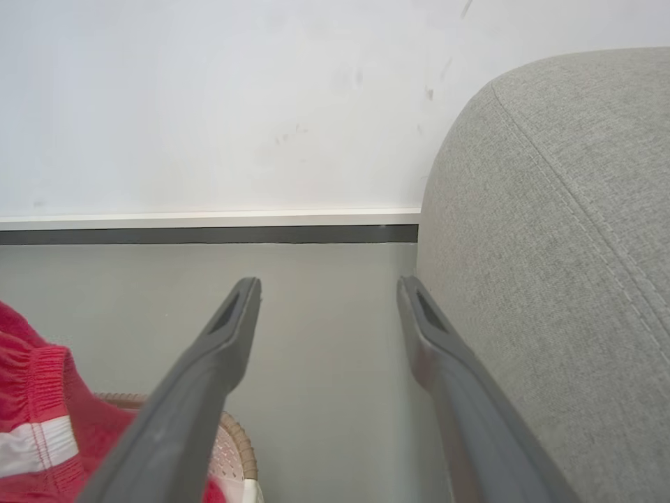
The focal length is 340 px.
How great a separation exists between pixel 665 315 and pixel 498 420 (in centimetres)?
9.7

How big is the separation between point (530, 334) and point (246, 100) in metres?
0.452

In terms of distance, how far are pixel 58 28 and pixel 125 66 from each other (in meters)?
0.087

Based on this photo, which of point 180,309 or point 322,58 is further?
point 180,309

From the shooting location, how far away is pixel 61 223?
25.02 inches

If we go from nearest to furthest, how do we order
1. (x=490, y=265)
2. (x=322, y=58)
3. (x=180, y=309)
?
1. (x=490, y=265)
2. (x=322, y=58)
3. (x=180, y=309)

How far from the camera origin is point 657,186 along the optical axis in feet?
0.453

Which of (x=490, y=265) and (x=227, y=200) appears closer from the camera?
(x=490, y=265)

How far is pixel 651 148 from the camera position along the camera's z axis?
0.153 metres

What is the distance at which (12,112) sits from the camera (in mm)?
511

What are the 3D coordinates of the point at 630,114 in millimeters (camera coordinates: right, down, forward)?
(156, -73, 175)

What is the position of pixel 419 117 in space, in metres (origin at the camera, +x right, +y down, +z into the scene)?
(0.113, -0.178, 0.463)

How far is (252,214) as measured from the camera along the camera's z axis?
1.923 ft

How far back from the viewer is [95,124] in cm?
51.4

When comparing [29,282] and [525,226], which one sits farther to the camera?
[29,282]

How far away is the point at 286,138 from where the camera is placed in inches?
19.76

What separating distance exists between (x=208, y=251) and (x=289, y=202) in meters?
0.189

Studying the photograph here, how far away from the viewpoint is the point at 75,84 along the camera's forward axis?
1.565 feet

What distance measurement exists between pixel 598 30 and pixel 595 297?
1.341 ft

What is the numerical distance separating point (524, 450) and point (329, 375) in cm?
41.3

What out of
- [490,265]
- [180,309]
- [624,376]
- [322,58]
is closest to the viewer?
[624,376]

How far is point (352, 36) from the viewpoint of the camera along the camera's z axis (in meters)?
0.410

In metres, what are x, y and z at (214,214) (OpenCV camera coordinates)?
(-0.209, -0.063, 0.596)
